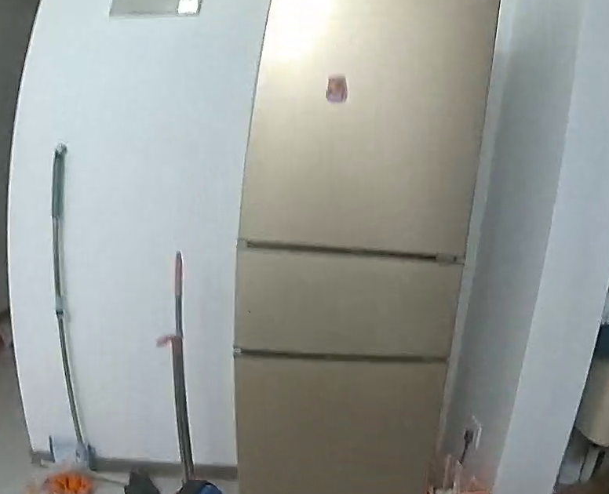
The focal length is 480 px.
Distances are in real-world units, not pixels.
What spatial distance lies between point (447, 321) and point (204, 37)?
3.864ft

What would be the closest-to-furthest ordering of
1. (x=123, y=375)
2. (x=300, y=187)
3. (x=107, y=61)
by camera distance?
(x=300, y=187), (x=107, y=61), (x=123, y=375)

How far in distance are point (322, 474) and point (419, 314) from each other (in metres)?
0.488

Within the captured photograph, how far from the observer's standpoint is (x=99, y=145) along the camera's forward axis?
150.9 centimetres

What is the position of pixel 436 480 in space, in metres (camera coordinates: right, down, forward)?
(0.399, 0.733, 1.347)

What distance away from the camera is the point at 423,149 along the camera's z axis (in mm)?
1038

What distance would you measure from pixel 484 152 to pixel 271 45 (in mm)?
909

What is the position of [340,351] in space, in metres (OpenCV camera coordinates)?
(0.083, 0.241, 1.095)

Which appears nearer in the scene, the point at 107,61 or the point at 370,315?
the point at 370,315

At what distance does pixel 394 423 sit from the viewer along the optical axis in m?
1.125

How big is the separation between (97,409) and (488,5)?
1.783 meters

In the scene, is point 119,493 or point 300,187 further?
point 119,493

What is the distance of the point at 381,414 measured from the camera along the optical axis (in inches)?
44.05

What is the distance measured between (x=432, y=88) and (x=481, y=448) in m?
1.115

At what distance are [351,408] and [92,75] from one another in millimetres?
1361

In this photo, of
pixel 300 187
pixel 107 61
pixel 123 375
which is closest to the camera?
pixel 300 187

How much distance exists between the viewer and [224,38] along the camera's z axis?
1475 millimetres

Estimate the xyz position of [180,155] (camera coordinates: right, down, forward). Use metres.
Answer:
(-0.412, -0.304, 1.525)

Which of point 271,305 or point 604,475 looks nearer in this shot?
point 271,305

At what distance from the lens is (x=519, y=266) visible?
51.51 inches

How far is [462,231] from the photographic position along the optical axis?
3.501 feet

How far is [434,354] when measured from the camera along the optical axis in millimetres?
1105

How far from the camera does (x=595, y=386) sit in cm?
126.2
